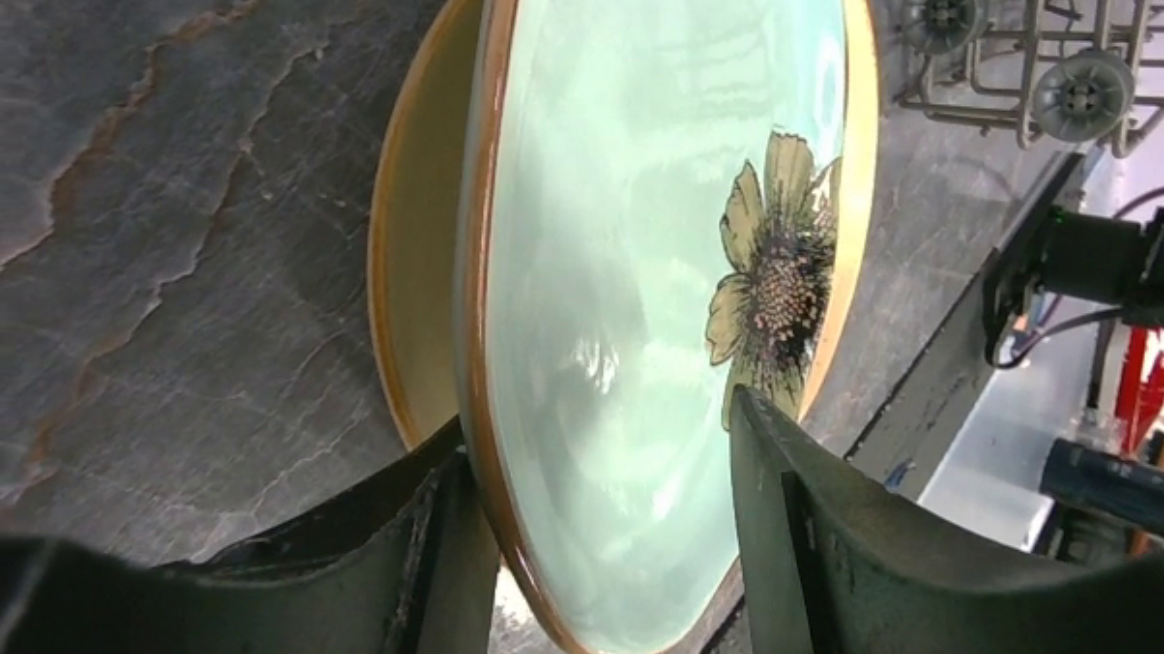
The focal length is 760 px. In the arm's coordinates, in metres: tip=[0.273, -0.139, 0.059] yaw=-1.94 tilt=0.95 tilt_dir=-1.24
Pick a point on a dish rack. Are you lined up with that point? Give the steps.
Dish rack: at (1037, 10)
Where the gripper would land if lowered straight down: (608, 397)
Gap right in the picture ≈ 0.225 m
Gap up in the picture ≈ 0.080 m
Picture right, in the arm's axes = (cos(yaw), sin(yaw)) = (cos(-1.94), sin(-1.94)) = (-0.361, -0.933)
Picture up, in the arm's axes = (-sin(yaw), cos(yaw)) = (0.933, -0.361)
Move = gap right × picture right + gap up × picture up = 0.225 × (-0.361, -0.933) + 0.080 × (0.933, -0.361) = (-0.007, -0.239) m
New position = tip + move = (0.273, -0.139) + (-0.007, -0.239) = (0.266, -0.378) m
Length of the move = √((-0.007)² + (-0.239)²) = 0.239 m
Lined up (within 0.02 m)? 0.239 ≥ 0.02, so no
